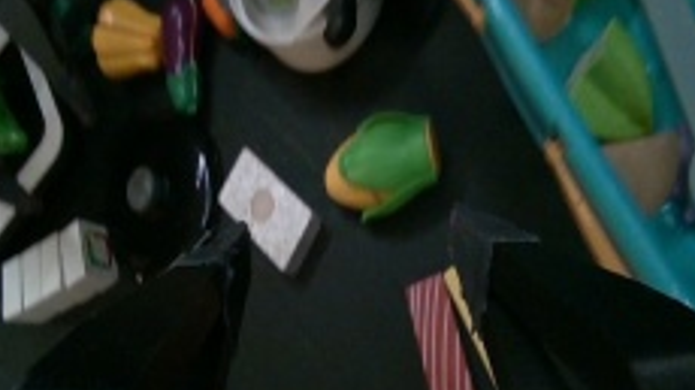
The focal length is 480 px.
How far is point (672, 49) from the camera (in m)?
0.273
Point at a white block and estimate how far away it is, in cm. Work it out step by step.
Position in the image: (282, 225)
Opposite edges: (230, 174), (307, 251)
Span in pixels = sqrt((307 - 230)**2 + (251 - 174)**2) = 109 px
Physical span ~ 8.5 cm
Distance = focal length * physical span / span in pixels = 480 * 8.5 / 109 = 37.4 cm
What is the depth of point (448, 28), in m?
0.363
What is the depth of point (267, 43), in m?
0.364
